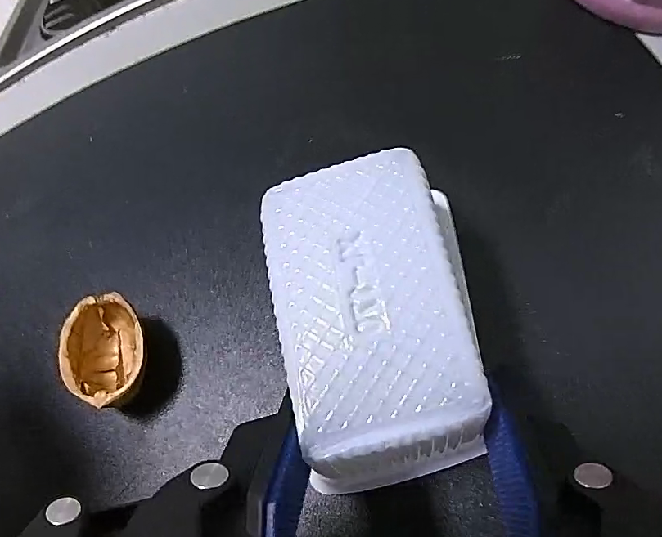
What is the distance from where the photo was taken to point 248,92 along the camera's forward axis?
0.667ft

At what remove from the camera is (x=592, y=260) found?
0.14 meters

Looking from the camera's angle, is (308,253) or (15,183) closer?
(308,253)

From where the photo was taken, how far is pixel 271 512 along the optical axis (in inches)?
2.97

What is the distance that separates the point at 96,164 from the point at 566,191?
19.4 cm

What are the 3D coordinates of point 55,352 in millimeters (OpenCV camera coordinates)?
(-106, 32, 170)

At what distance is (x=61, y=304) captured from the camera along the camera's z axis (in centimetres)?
17.8

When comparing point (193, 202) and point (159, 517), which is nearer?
point (159, 517)

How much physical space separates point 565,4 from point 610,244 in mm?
129

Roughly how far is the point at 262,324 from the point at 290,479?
0.07 meters

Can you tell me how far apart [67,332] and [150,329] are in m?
0.03

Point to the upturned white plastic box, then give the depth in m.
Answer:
[373, 301], 0.104 m

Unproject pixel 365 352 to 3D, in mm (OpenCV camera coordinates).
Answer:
(7, 17, 100)

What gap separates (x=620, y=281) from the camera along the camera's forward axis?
0.442ft

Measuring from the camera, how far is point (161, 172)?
19.4cm

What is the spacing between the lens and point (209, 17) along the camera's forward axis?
240 mm

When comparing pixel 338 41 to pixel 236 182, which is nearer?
pixel 236 182

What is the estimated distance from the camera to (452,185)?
0.531ft
